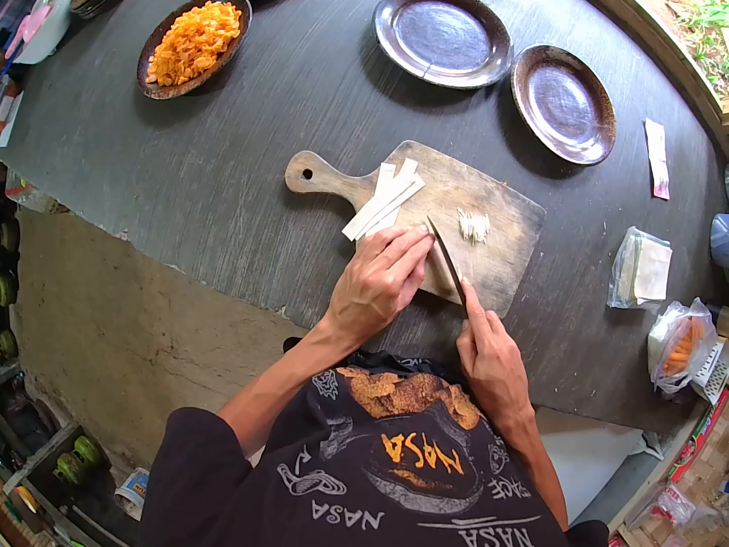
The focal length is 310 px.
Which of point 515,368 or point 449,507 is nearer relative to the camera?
point 449,507

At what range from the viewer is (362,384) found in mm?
289

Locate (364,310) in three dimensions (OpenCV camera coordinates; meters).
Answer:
(0.000, 0.038, 0.323)

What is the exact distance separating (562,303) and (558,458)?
17.55 inches

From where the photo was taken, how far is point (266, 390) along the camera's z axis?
340 millimetres

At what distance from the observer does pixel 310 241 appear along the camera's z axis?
1.207ft

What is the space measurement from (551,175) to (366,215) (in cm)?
26.8

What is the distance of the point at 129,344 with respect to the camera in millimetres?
1407

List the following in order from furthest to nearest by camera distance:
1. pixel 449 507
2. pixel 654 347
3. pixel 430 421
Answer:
1. pixel 654 347
2. pixel 430 421
3. pixel 449 507

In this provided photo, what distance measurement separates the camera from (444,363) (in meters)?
0.390

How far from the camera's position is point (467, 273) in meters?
0.367

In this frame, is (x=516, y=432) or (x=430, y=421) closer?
(x=430, y=421)

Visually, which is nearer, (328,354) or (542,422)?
(328,354)

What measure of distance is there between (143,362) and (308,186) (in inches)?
69.40

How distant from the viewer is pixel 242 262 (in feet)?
1.215

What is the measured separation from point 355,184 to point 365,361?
0.217m

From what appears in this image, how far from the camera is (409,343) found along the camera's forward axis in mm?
392

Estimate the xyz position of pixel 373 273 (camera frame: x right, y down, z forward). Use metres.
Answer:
(0.009, 0.000, 0.307)

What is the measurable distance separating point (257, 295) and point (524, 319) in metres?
0.365

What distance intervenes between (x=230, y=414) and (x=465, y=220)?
37.7 cm

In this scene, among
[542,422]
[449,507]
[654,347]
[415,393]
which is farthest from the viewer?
[542,422]

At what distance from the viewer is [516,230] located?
0.362 meters

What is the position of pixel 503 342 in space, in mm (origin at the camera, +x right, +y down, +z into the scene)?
(154, 76, 314)
